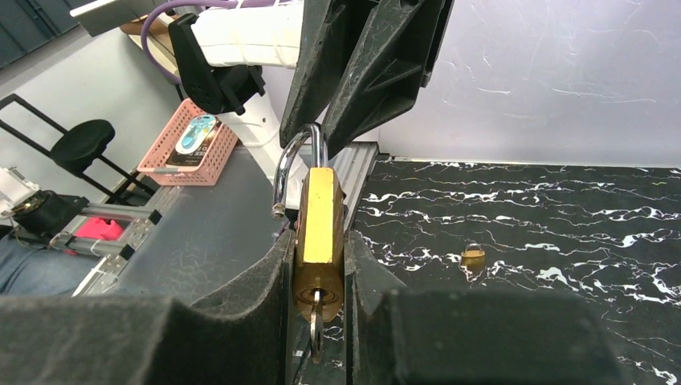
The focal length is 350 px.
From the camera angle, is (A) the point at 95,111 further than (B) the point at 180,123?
Yes

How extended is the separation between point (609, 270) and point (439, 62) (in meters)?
0.46

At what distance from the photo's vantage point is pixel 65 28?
1.93 metres

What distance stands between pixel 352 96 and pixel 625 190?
2.269ft

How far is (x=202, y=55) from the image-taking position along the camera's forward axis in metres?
0.40

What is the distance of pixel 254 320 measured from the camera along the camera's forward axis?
0.230 ft

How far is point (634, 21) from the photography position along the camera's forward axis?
0.53 metres

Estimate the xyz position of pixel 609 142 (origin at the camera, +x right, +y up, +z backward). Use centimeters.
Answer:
(53.3, 10.6, -68.3)

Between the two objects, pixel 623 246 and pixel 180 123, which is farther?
pixel 180 123

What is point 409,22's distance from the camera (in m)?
0.16

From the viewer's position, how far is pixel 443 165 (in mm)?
773

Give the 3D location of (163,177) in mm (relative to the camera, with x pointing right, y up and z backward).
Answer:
(-480, 50, -937)

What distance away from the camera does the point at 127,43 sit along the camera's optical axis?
2337 millimetres

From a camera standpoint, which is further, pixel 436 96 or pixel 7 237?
pixel 7 237

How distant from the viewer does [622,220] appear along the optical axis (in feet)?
1.92

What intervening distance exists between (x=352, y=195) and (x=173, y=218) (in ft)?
1.51

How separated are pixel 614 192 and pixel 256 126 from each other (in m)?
0.64
